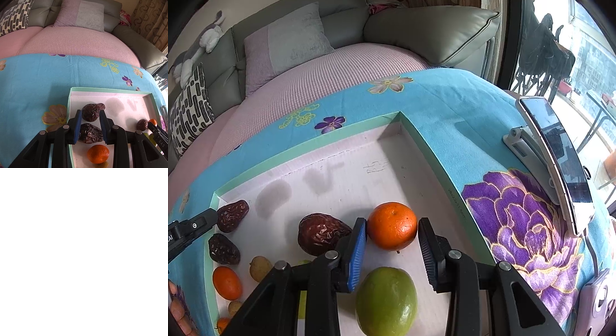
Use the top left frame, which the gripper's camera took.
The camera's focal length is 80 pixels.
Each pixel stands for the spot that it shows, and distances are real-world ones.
1. how far apart pixel (x=135, y=58) and pixel (x=52, y=99)
Roughly is fine. Answer in a sentence.
The vector from pixel (x=135, y=58) to pixel (x=52, y=99) has a length of 537 mm.
2. please estimate depth for pixel (x=52, y=99)
Roughly is fine. Answer in a sentence.
From where the picture was taken, pixel (x=52, y=99) is about 163 mm away.
3. What's the depth of the wrinkled dark-brown date at (x=91, y=112) in this frame? Roughly is fine. Answer in a sentence.
From where the picture was taken, the wrinkled dark-brown date at (x=91, y=112) is about 128 mm away.
4. distance from camera to pixel (x=135, y=58)? Roughly is fine. Tell me briefly.
The camera sees pixel (x=135, y=58) at a depth of 433 mm.
5. does pixel (x=112, y=99) sit further than 94 mm away from the lens
(Y/N)
Y
